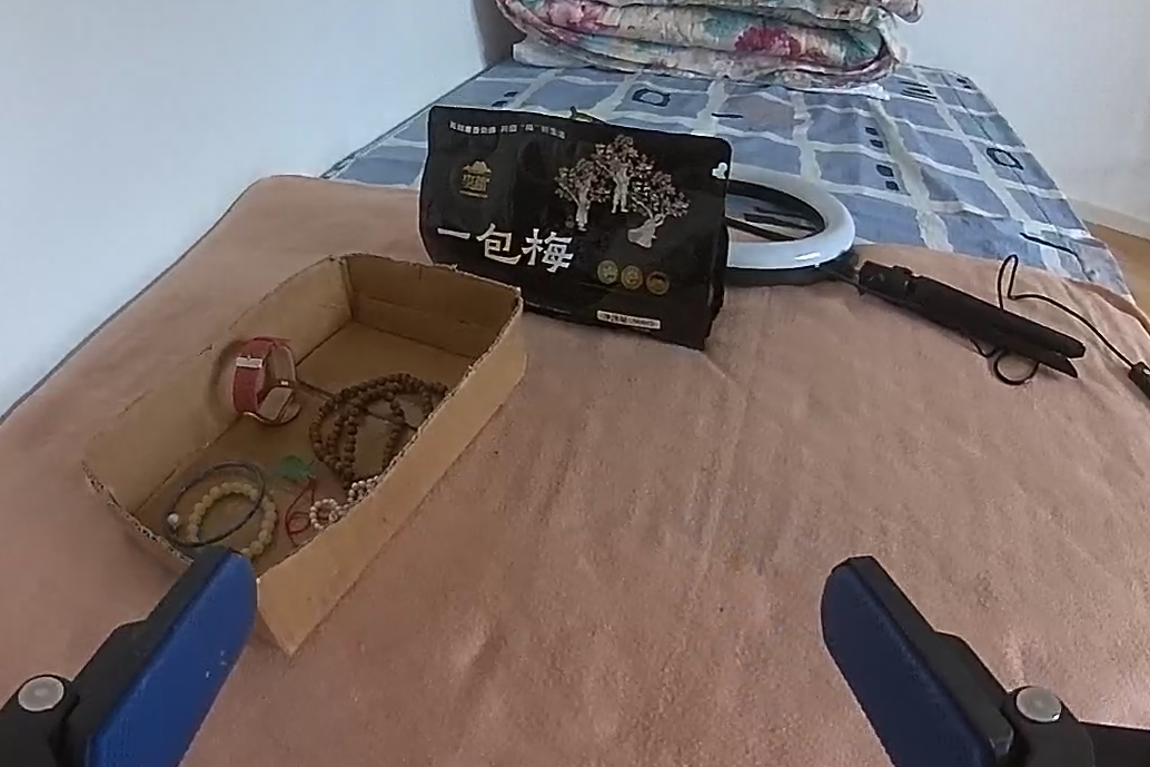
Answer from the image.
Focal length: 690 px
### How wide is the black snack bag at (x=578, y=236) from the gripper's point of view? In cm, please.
About 15.0 cm, judging by the image.

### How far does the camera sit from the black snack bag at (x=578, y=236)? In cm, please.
The depth is 49.3 cm.

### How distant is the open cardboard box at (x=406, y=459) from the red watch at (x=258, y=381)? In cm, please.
approx 13.1 cm

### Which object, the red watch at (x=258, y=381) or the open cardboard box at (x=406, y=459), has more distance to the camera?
Looks like the red watch.

